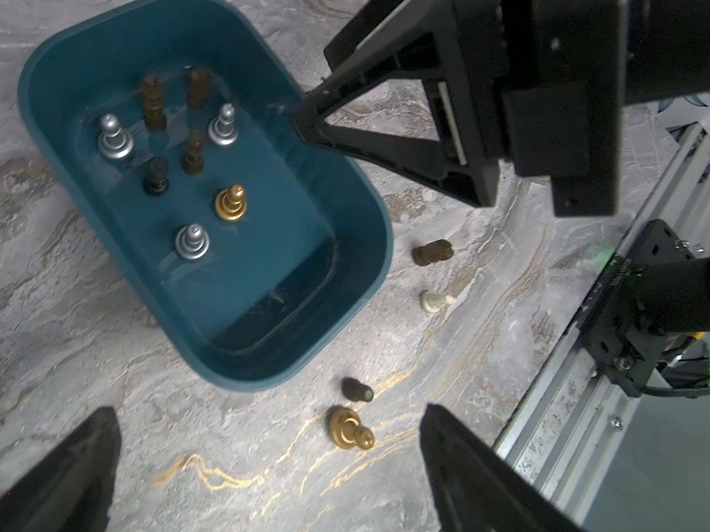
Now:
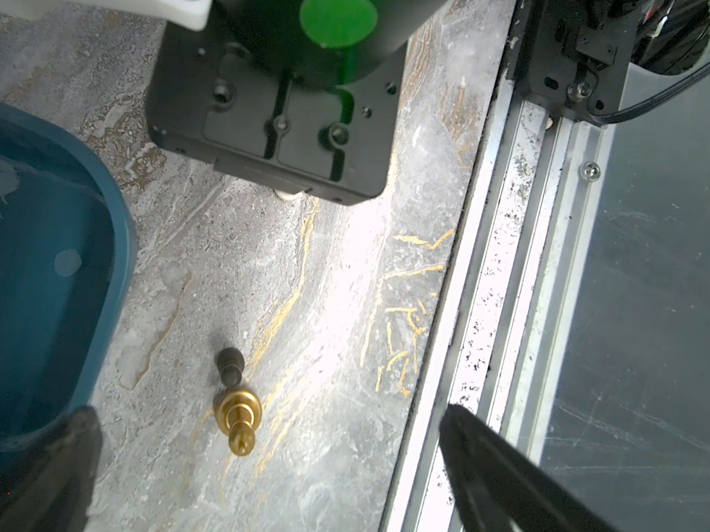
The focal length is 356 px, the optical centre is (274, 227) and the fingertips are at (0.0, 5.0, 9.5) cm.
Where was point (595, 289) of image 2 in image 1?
[603, 514]
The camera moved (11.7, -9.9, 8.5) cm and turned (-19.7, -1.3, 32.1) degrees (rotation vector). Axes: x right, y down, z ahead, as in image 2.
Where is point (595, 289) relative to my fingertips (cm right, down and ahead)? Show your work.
Match in image 1: (603, 514)
Lens distortion: small, but non-square pixels can throw off triangulation
Estimated depth ≈ 23.2 cm
Right of the camera ≈ 21.0 cm
Down from the camera ≈ 3.9 cm
From the fingertips = (right, down, depth) - fingertips = (21.0, 3.9, 23.2) - (0.0, 5.0, 9.5) = (21.0, -1.1, 13.7) cm
Is that point where the fingertips would close? no
